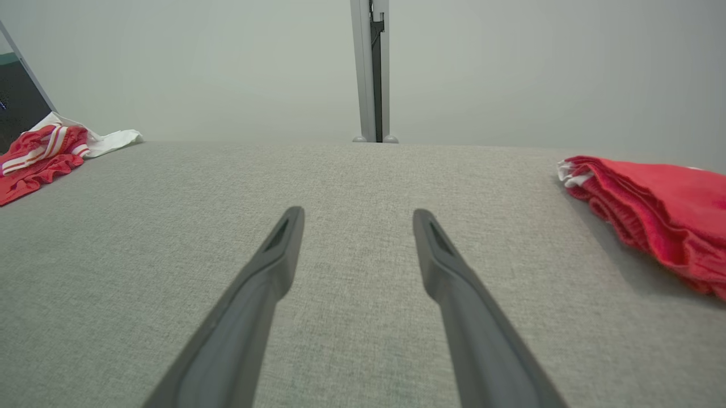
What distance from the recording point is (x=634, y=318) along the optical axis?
155mm

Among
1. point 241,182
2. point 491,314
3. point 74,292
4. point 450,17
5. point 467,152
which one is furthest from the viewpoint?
point 450,17

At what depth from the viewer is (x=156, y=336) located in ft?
0.555

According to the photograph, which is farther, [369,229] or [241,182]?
[241,182]

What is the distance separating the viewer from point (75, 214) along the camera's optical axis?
0.943 feet

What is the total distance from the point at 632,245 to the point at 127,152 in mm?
640

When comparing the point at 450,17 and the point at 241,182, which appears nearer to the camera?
the point at 241,182

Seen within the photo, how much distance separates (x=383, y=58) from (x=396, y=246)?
51.3 centimetres

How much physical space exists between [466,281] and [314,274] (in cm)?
14.1

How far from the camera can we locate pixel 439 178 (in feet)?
0.961

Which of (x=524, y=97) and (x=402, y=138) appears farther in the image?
(x=402, y=138)

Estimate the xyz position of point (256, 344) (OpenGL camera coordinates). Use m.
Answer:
(-0.025, -0.034, -0.066)

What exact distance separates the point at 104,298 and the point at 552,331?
30.0 cm

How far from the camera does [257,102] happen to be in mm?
701

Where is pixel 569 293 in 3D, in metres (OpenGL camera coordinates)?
(0.132, -0.059, -0.172)

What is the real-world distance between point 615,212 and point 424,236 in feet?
0.641

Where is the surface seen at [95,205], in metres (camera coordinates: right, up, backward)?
(-0.298, -0.006, -0.299)

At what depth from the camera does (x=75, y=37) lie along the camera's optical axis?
687 millimetres

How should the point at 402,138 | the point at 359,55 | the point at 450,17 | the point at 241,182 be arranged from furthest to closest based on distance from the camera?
the point at 402,138
the point at 359,55
the point at 450,17
the point at 241,182

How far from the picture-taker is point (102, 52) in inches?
27.52

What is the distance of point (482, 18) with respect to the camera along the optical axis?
518 millimetres

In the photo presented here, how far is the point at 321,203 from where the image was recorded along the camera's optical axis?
26.9 cm

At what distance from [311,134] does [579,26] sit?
0.602 meters
